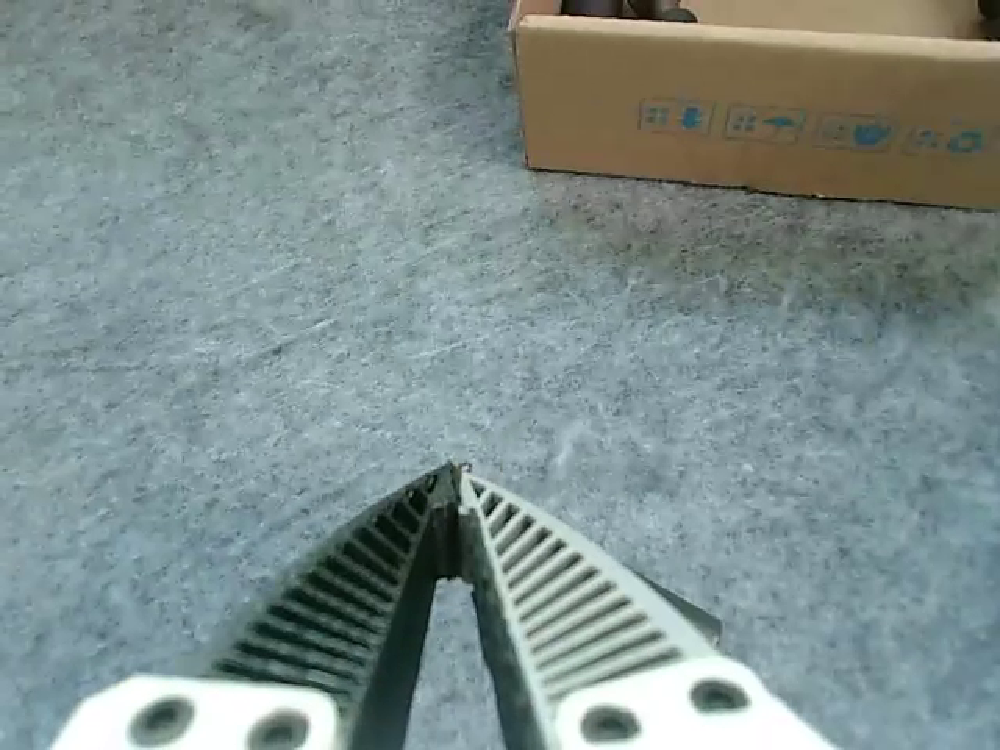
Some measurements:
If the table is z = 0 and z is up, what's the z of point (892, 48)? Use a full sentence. Relative to the table, the height of point (892, 48) is 49 mm.
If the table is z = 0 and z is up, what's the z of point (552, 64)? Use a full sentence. Relative to the table, the height of point (552, 64) is 40 mm.
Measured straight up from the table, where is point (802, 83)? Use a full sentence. Point (802, 83) is 38 mm above the table.
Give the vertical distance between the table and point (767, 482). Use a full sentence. Point (767, 482) is 0 mm above the table.
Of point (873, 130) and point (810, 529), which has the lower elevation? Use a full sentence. Of point (873, 130) and point (810, 529), point (810, 529) is lower.
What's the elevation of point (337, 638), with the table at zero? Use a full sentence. Measured up from the table, point (337, 638) is at 80 mm.
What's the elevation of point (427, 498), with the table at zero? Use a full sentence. Point (427, 498) is 53 mm above the table.
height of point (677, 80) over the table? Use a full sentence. Relative to the table, the height of point (677, 80) is 37 mm.
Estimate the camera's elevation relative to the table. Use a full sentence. The lens's height over the table is 170 mm.
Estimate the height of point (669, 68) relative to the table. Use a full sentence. Relative to the table, the height of point (669, 68) is 41 mm.
